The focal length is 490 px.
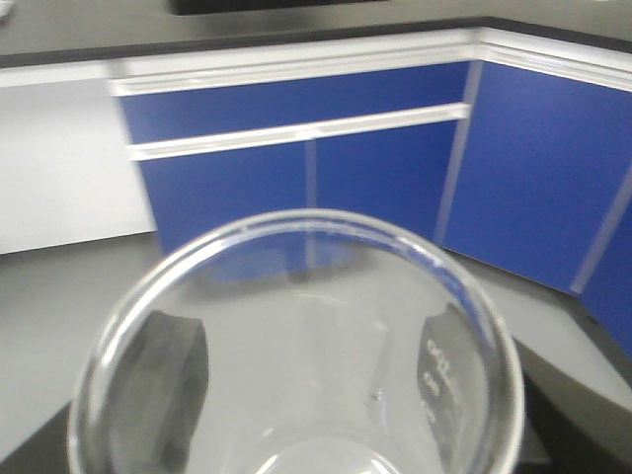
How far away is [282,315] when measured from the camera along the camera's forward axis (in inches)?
4.70

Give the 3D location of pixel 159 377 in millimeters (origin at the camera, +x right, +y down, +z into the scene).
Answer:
(-30, 30, 94)

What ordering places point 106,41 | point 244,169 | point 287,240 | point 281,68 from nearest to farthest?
point 287,240 < point 106,41 < point 281,68 < point 244,169

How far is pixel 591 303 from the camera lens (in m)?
1.281

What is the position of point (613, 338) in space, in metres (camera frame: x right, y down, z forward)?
(0.739, 0.291, 1.217)

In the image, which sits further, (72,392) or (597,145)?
(72,392)

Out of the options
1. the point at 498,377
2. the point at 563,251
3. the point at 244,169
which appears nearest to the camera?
the point at 498,377

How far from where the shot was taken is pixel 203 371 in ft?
0.351

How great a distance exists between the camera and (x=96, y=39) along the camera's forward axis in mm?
912

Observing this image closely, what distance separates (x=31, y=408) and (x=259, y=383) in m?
1.312

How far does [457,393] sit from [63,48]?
97.3 centimetres

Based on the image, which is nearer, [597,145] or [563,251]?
[597,145]

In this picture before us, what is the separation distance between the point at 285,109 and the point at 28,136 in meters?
0.742

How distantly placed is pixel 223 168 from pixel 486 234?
0.758 m

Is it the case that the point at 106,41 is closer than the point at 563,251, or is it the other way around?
the point at 106,41

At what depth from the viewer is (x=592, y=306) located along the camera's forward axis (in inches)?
50.17

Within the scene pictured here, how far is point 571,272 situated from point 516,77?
1.818 feet

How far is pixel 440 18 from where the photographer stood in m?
1.029

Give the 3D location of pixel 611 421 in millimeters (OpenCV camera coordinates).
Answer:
(44, 30, 73)

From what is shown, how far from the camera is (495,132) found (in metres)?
1.190

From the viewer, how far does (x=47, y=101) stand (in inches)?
50.02

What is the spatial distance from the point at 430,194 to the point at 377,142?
262 mm

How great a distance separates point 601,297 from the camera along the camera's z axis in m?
1.235
